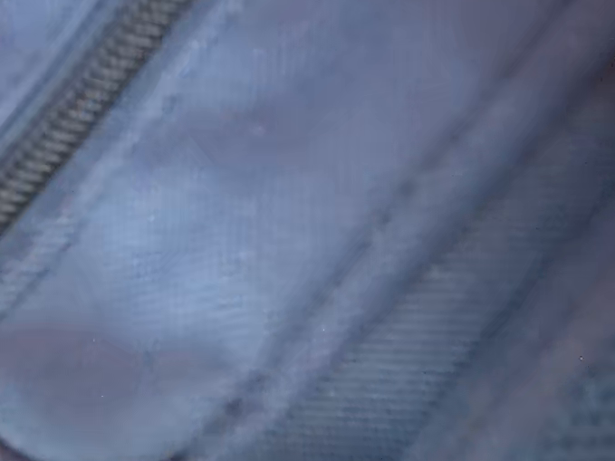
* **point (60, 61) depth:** 3in.
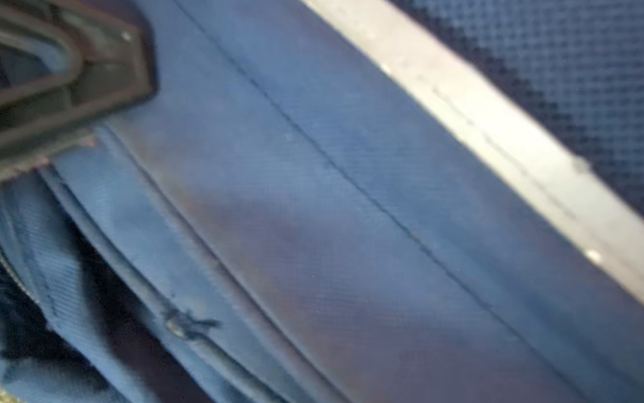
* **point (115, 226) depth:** 4in.
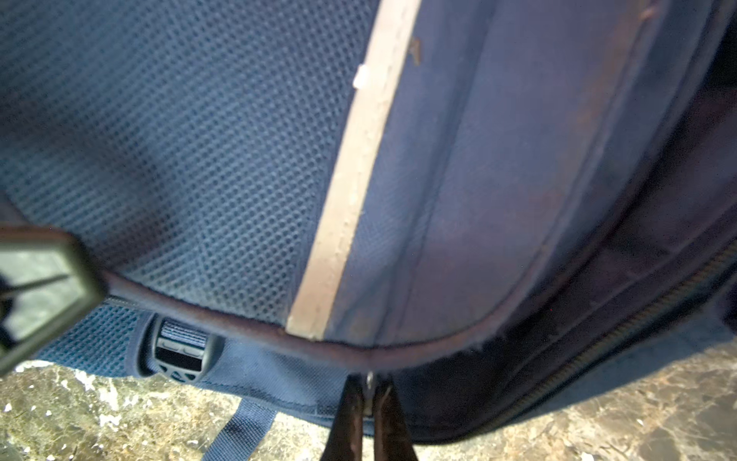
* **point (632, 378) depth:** 4in.
